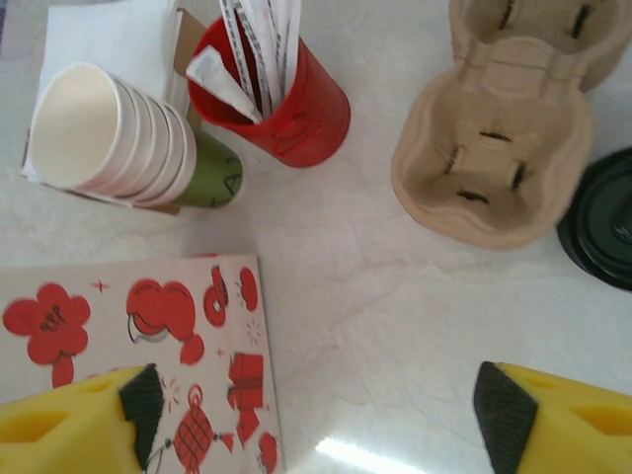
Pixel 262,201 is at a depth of 39.7cm.
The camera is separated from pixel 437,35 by 33.8cm.
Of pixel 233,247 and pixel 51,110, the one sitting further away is pixel 233,247.
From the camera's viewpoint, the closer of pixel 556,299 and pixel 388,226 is pixel 556,299.
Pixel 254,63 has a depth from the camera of 31.1cm.
